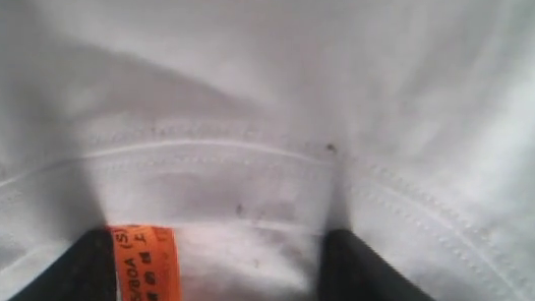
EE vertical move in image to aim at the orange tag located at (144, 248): up
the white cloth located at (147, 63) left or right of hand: left
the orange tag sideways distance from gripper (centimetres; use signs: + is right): -1.7
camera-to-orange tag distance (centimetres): 10.6
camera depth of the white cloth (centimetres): 9.9
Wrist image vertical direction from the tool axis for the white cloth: up
